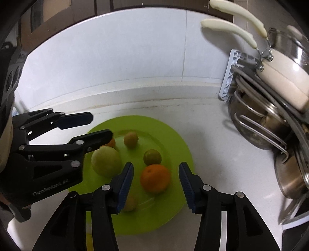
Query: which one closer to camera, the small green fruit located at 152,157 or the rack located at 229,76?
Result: The small green fruit.
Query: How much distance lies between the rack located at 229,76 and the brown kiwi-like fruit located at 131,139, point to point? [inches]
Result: About 11.4 inches.
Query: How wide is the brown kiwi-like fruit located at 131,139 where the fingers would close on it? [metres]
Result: About 0.026 metres.
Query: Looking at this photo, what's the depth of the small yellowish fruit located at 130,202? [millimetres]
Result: About 136 millimetres.
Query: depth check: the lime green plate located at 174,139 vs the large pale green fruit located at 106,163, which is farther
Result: The lime green plate.
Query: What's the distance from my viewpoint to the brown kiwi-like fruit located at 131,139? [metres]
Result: About 0.200 metres.
